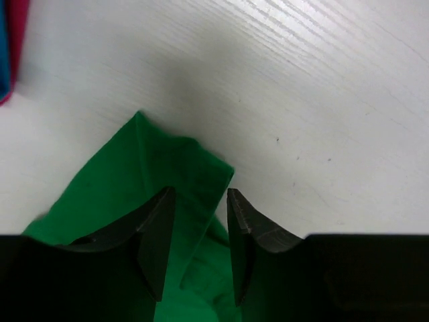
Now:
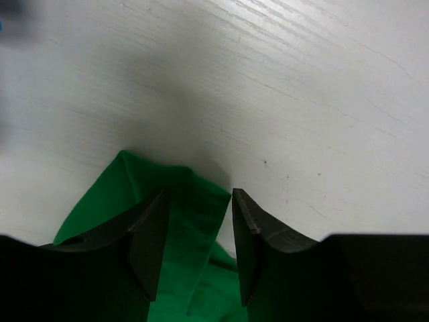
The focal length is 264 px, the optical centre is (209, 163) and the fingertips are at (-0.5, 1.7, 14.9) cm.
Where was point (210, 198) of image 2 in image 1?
[212, 171]
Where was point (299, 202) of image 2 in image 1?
[306, 186]
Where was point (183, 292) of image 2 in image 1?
[177, 264]
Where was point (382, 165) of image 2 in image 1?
[393, 159]
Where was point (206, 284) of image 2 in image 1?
[202, 261]
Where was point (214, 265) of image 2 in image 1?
[211, 239]
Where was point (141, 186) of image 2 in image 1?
[147, 150]
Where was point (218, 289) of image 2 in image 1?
[214, 268]
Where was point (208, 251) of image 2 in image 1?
[206, 223]
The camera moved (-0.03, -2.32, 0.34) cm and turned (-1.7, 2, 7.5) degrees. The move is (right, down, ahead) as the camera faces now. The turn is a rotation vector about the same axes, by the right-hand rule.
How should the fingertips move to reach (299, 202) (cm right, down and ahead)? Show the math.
In image 1: (306, 186)
Lens distortion: small
Corrected for the turn = (306, 186) rotated by (1.7, -2, -7.5) degrees = (297, 166)
Disparity in y = 166 - 202 = -36 px
Pixels from centre = 166 - 163 = 3 px
Depth = (focal length * move down - pixels from centre * move ahead) / disparity = (264 * (-2.32) - 3 * 0.34) / (-36) = (-612.48 - 1.02) / (-36) = -613.5 / (-36) = 17.0 cm
Right of the camera = (x - centre x) * depth / focal length = (299 - 209) * 17.0 / 264 = 5.8 cm
Down from the camera = (y - centre y) * depth / focal length = (202 - 163) * 17.0 / 264 = 2.5 cm
Offset = (right, down, depth) - fingertips = (5.8, 2.5, 17.0) - (-0.5, 1.7, 14.9) = (6.3, 0.8, 2.1) cm
Would closing now pinch that exact spot? no
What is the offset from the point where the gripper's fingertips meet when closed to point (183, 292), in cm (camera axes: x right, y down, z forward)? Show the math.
In image 1: (177, 264)
Lens distortion: small
Corrected for the turn = (177, 264) rotated by (1.7, -2, -7.5) degrees = (181, 259)
Disparity in y = 259 - 292 = -33 px
Pixels from centre = 259 - 163 = 96 px
Depth = (focal length * move down - pixels from centre * move ahead) / disparity = (264 * (-2.32) - 96 * 0.34) / (-33) = (-612.48 - 32.64) / (-33) = -645.12 / (-33) = 19.5 cm
Right of the camera = (x - centre x) * depth / focal length = (183 - 209) * 19.5 / 264 = -1.9 cm
Down from the camera = (y - centre y) * depth / focal length = (292 - 163) * 19.5 / 264 = 9.5 cm
Offset = (right, down, depth) - fingertips = (-1.9, 9.5, 19.5) - (-0.5, 1.7, 14.9) = (-1.4, 7.8, 4.6) cm
Would closing now pinch that exact spot? no
